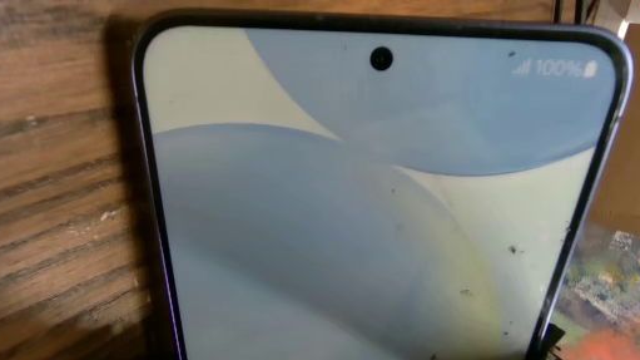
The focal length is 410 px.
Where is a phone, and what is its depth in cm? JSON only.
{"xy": [377, 146], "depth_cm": 7.0}
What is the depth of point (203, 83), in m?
0.066
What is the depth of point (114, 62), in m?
0.064
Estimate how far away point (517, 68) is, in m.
0.064
